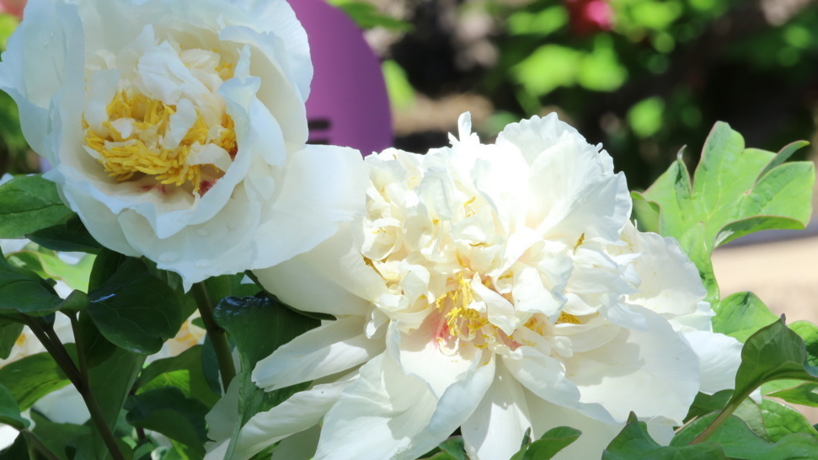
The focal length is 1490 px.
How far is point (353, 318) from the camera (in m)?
0.54
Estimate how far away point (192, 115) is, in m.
0.51
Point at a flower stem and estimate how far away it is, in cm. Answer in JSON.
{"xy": [227, 377], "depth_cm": 57.4}
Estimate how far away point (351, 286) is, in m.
0.52
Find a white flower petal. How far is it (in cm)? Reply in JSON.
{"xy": [640, 373], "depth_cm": 51.5}
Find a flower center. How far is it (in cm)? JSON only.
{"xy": [161, 142], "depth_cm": 51.3}
